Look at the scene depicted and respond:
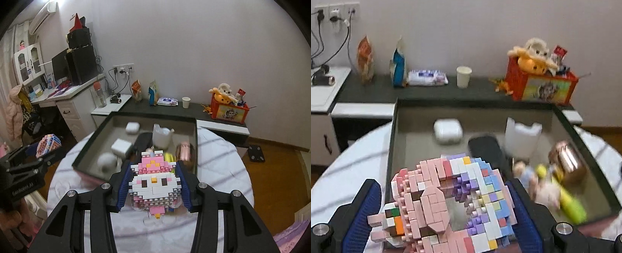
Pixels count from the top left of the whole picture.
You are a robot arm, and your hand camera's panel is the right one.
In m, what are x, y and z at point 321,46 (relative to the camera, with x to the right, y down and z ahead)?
(-0.754, -0.427, 0.997)

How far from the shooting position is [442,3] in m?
1.002

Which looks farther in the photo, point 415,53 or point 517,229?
point 415,53

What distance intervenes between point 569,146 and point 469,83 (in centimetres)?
91.5

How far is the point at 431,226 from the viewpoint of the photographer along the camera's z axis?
81mm

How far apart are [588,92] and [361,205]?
1.667 m

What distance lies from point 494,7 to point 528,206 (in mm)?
1150

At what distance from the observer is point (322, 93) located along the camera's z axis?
88.7 cm

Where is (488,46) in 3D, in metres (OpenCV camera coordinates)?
(0.124, -0.419, 1.178)

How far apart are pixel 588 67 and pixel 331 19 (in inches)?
59.55

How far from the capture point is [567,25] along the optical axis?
1145 mm

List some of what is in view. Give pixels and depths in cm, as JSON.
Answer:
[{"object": "open dark-rimmed box", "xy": [593, 184], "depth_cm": 29.5}]

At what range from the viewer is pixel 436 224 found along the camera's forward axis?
0.267 ft

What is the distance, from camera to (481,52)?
1194 mm

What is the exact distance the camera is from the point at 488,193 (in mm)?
95

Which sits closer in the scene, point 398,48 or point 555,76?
point 398,48

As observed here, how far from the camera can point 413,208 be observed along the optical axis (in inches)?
3.42

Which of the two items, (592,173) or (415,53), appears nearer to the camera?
(592,173)
